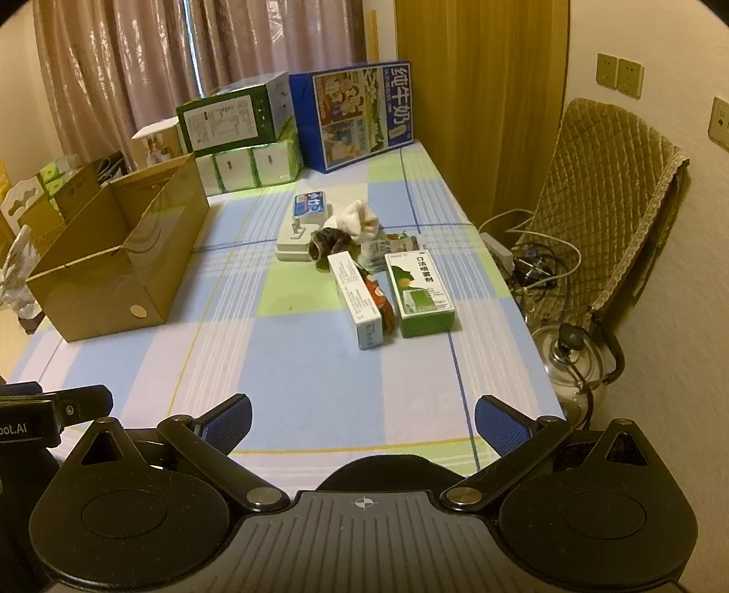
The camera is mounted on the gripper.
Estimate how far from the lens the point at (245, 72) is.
124.6 centimeters
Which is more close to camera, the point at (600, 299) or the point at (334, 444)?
the point at (334, 444)
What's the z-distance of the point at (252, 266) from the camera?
47.7 centimeters
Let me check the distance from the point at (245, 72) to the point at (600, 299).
168.1 centimeters
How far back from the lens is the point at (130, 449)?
6.1 centimeters
